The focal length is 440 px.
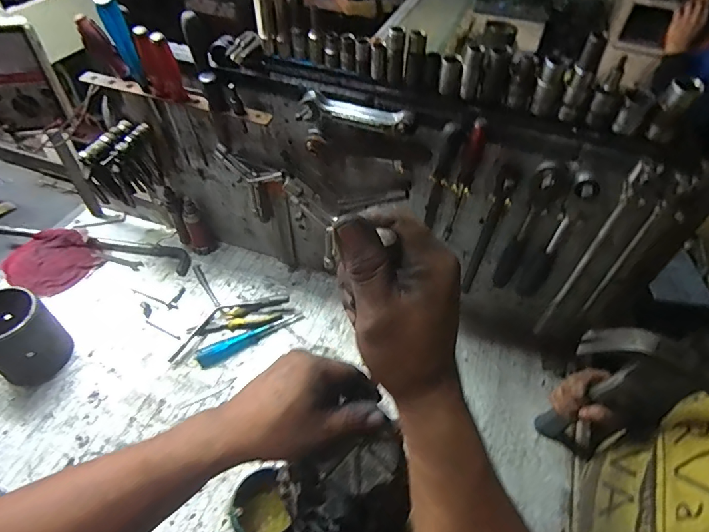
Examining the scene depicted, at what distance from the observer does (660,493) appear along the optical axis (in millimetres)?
471

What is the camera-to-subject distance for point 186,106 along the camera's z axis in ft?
2.35

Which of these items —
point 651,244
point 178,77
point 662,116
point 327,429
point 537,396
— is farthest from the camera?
point 537,396

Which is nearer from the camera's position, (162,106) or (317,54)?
(317,54)

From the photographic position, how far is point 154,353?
0.79 meters

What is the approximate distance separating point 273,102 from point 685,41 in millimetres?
1356

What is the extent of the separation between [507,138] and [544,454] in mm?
485

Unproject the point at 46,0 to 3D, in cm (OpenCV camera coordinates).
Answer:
(-72.6, -62.4, 109.6)

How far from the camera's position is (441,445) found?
277 mm

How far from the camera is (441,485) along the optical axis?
10.85 inches

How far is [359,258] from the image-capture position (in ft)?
0.83

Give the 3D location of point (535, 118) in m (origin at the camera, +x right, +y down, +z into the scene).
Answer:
(0.225, -0.182, 0.553)

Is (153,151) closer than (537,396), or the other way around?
(537,396)

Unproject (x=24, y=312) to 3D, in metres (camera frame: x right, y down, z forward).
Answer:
(-0.508, 0.073, 0.692)

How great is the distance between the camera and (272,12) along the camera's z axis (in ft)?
1.96

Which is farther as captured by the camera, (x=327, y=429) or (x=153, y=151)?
(x=153, y=151)

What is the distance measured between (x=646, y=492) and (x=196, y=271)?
2.706 ft

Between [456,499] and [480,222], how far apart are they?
1.589 ft

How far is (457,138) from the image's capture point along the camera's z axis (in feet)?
1.94

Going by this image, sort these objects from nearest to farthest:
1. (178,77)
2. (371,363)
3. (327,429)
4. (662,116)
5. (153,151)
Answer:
1. (371,363)
2. (327,429)
3. (662,116)
4. (178,77)
5. (153,151)

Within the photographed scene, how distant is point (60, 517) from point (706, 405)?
65.2 cm

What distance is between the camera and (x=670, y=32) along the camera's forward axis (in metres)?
1.35

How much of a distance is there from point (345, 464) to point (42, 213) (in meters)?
1.08
